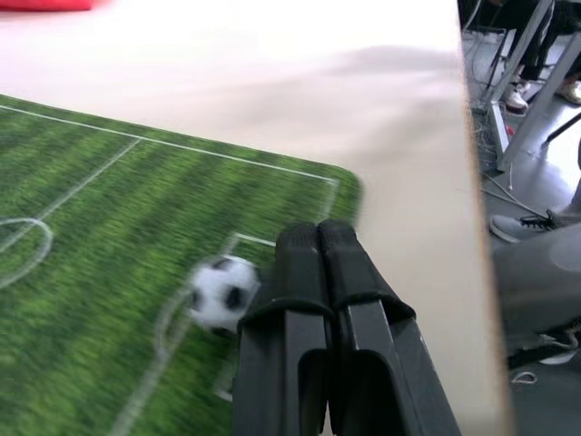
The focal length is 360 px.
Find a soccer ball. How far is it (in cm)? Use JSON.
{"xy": [223, 290], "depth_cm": 9.6}
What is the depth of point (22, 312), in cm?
10.2
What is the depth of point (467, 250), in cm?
13.4
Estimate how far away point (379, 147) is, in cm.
18.7
